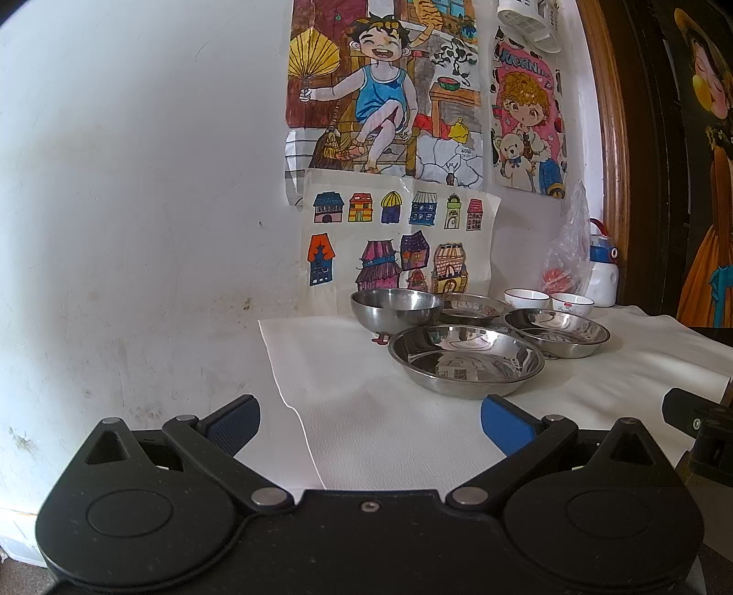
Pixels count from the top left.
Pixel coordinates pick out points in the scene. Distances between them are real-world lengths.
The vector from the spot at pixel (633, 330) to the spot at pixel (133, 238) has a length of thirty-three inches.
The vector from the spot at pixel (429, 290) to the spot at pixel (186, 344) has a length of seventeen inches.
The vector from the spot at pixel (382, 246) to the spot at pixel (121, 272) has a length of seventeen inches.
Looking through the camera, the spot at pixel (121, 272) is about sixteen inches away.
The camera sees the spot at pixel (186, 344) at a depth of nineteen inches.
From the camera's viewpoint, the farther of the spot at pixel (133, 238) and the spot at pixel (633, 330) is the spot at pixel (633, 330).
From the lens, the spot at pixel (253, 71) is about sixteen inches away.
